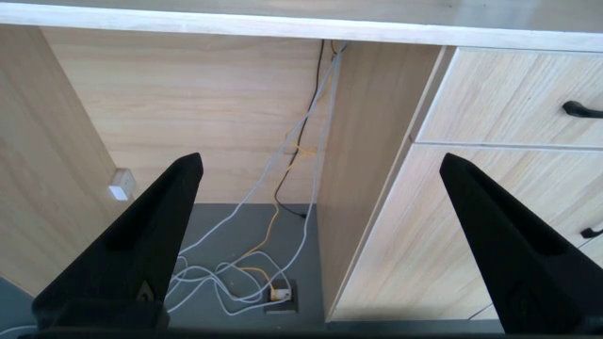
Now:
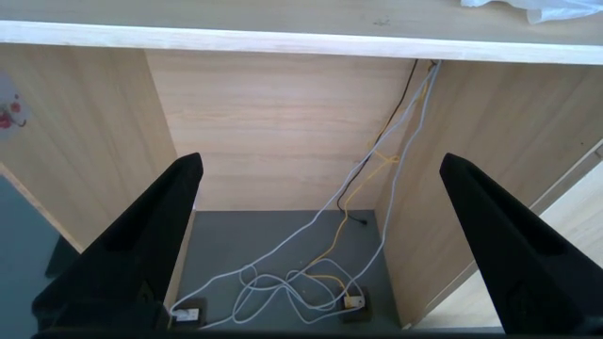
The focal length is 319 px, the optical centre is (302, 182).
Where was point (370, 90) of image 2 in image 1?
[283, 81]
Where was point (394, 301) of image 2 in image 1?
[321, 295]
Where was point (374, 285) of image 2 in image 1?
[302, 278]
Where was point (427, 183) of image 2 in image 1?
[337, 174]
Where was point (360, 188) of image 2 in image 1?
[297, 182]
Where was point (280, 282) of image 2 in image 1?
[208, 274]
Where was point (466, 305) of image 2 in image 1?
[371, 297]
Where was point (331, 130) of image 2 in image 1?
[252, 121]
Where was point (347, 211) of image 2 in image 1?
[288, 205]
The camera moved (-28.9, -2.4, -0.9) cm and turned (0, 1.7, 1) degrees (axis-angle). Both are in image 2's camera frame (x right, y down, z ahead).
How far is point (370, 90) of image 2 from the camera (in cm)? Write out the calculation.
In image 1: (283, 81)
Lens distortion: small
Corrected for the turn = (283, 81) rotated by (0, -1.7, -1) degrees = (272, 81)
Disparity in x = 272 − 370 = -98 px
Pixels from centre = 272 − 302 = -30 px
Depth = (focal length × move right − pixels from centre × move ahead) / disparity = (319 × (-28.9) − (-30) × (-0.9)) / (-98) = (-9219.1 − 27) / (-98) = -9246.1 / (-98) = 94.3 cm
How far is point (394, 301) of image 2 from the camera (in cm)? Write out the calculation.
In image 1: (321, 295)
Lens distortion: small
Corrected for the turn = (321, 295) rotated by (0, -1.7, -1) degrees = (313, 295)
Disparity in x = 313 − 394 = -81 px
Pixels from centre = 313 − 302 = 11 px
Depth = (focal length × move right − pixels from centre × move ahead) / disparity = (319 × (-28.9) − 11 × (-0.9)) / (-81) = (-9219.1 − (-9.9)) / (-81) = -9209.2 / (-81) = 113.7 cm
